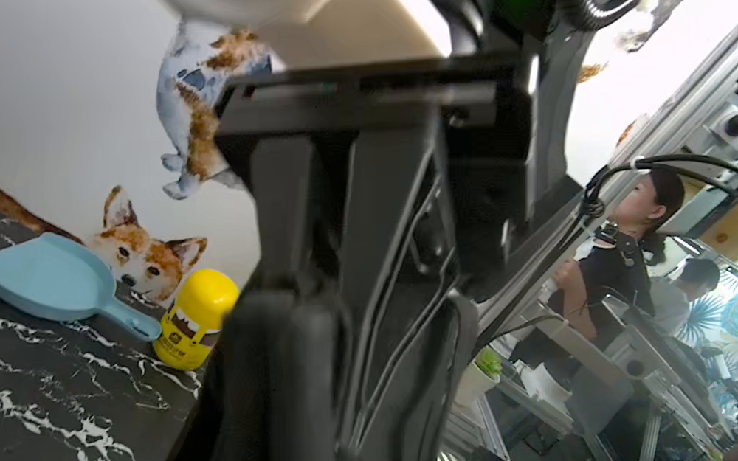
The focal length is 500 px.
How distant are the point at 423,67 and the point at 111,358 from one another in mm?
556

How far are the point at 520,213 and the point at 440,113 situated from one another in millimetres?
41

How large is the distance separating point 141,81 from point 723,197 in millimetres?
679

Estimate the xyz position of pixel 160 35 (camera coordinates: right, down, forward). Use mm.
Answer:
(-258, -221, 643)

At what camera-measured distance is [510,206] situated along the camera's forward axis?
154mm

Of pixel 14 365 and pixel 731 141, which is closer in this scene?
pixel 14 365

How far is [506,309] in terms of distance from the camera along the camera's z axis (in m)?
0.723

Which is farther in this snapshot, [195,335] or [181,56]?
[181,56]

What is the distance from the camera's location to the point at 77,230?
2.325 feet

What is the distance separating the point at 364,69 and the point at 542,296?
70.0 cm

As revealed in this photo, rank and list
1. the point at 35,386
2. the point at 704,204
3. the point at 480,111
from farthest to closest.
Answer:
the point at 704,204, the point at 35,386, the point at 480,111

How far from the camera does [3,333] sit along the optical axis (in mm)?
495

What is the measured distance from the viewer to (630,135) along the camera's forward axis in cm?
70.2

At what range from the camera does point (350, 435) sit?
0.336 feet

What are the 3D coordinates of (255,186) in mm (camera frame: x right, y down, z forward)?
(-31, -11, 138)

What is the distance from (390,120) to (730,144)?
67.3 centimetres

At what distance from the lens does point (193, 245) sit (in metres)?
0.727

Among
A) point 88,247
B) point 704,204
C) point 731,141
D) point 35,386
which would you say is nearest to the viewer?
point 35,386

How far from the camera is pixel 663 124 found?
2.206 ft

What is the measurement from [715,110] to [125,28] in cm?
74.9

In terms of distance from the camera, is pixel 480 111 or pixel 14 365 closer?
pixel 480 111

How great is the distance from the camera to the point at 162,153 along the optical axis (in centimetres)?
68.5

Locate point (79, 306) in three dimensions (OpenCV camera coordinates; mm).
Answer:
(-340, 85, 569)
